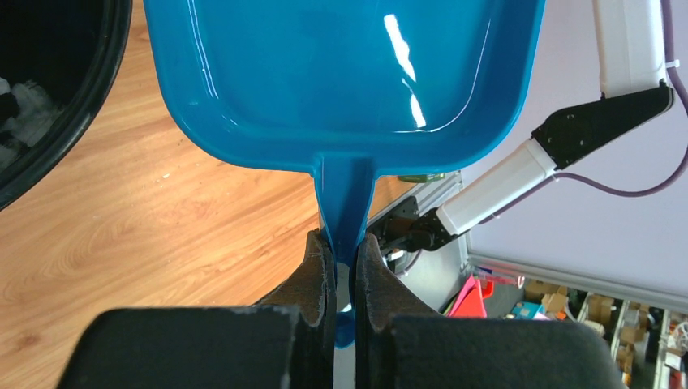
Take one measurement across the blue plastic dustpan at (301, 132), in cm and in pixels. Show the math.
Physical size ≈ 10.5 cm
Edges: (185, 132), (506, 132)
Size in pixels = 506 − 185 = 321 px
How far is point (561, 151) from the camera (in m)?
0.43
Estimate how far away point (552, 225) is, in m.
0.80
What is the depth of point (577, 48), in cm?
62.9
